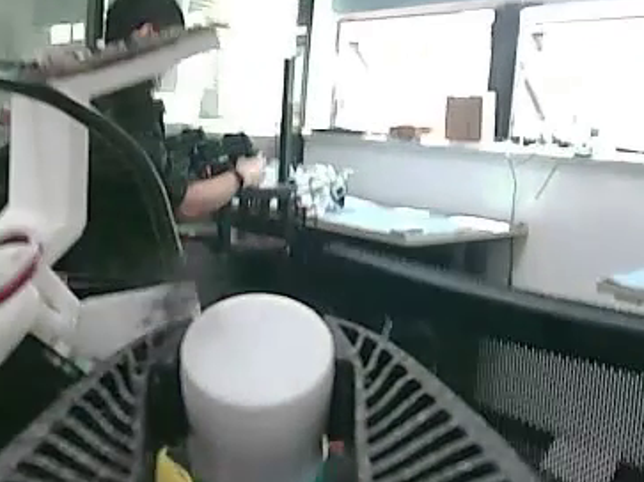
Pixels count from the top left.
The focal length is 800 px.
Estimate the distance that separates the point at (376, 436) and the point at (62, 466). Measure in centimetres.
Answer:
Approx. 3.7 centimetres
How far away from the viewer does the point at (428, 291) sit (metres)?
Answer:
Approx. 0.545 metres
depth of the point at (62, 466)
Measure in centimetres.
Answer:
Approx. 9.3 centimetres
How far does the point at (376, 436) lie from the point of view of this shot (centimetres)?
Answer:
Approx. 10.1 centimetres
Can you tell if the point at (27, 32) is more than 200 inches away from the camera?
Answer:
Nope
